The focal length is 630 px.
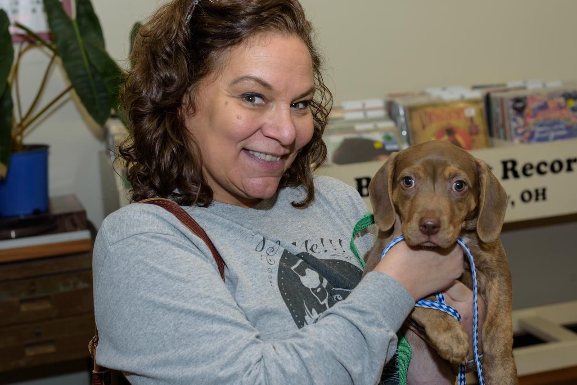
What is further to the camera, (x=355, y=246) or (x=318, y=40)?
(x=318, y=40)

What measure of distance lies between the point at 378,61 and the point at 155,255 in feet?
9.15

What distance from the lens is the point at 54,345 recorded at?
2820mm

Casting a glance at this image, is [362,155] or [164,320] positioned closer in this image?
[164,320]

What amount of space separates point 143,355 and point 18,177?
6.69 feet

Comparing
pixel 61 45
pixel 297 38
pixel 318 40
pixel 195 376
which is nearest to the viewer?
pixel 195 376

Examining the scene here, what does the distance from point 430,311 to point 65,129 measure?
8.09 ft

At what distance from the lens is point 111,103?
2.82 meters

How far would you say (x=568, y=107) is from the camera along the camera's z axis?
3.23m

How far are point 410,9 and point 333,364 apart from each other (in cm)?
301

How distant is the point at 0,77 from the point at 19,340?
1.15 meters

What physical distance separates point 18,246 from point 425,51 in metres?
2.49

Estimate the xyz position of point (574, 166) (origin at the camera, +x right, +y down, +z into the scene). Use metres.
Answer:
(1.38, -0.13, 3.06)

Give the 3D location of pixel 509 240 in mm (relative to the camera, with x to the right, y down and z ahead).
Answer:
(1424, 312, 4065)

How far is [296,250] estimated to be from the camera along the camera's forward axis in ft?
4.60

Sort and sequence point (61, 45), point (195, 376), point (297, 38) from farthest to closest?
point (61, 45), point (297, 38), point (195, 376)

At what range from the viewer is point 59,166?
3.33 metres

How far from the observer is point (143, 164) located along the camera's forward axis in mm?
1470

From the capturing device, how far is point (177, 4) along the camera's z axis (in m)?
1.41

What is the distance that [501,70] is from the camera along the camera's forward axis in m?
3.92

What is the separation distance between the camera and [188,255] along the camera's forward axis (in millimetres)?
1189

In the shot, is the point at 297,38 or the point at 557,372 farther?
the point at 557,372

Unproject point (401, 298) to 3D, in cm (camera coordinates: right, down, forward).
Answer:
(21, 20, 118)
